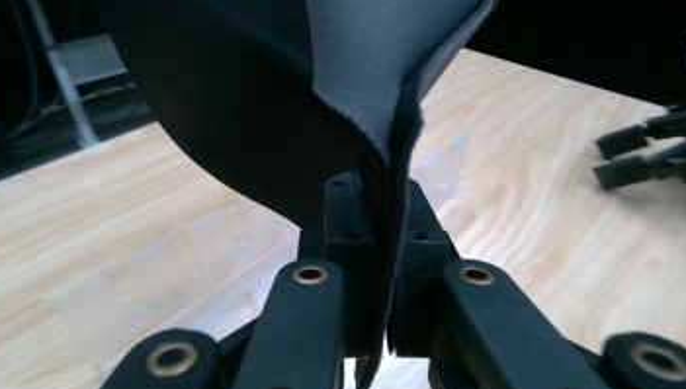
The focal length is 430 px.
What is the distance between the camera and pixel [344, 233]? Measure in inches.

About 3.3 inches.

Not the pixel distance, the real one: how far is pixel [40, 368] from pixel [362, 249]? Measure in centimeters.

About 29.8 centimeters apart.

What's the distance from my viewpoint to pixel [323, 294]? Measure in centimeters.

About 6.9 centimeters from the camera.

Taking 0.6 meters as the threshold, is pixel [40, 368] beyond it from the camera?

No.

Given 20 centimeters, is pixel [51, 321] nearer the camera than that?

No.

